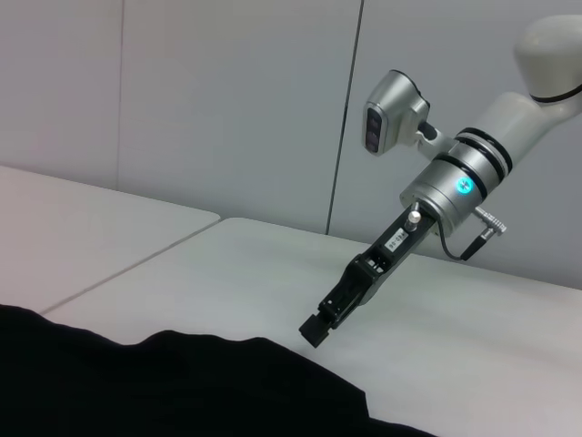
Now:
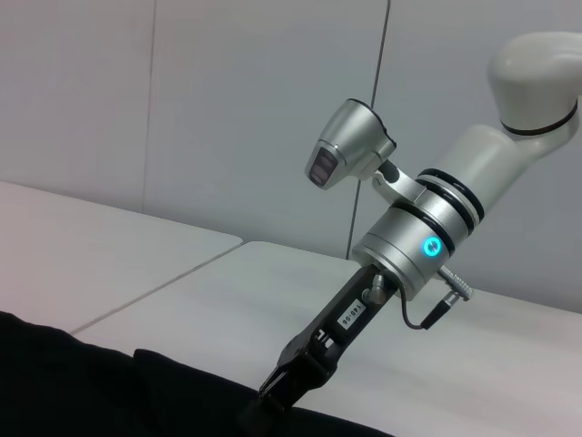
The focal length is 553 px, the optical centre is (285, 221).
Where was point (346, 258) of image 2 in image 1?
[327, 233]
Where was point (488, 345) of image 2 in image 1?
[468, 318]
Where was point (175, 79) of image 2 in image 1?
[148, 51]
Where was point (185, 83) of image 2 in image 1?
[158, 54]
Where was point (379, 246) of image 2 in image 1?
moved
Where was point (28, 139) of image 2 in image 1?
out of view
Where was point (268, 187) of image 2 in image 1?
[246, 162]
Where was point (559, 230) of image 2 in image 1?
[539, 203]
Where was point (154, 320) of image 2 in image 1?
[128, 299]
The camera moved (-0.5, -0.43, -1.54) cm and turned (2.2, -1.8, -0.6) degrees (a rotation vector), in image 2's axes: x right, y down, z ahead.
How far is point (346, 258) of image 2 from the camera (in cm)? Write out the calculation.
Match in image 1: (327, 233)
Lens distortion: small
With the camera's turn undone = (327, 233) rotated by (-2.2, 1.8, 0.6) degrees = (344, 255)
Shift in y = 255 - 258 = -3 px, too small to triangulate
Estimated depth ≈ 90.2 cm
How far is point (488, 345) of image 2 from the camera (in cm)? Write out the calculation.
Match in image 1: (468, 318)
Lens distortion: small
With the camera's turn undone = (468, 318) rotated by (-2.2, 1.8, 0.6) degrees = (488, 343)
Shift in y = 343 - 345 = -2 px, too small to triangulate
Estimated depth ≈ 62.0 cm
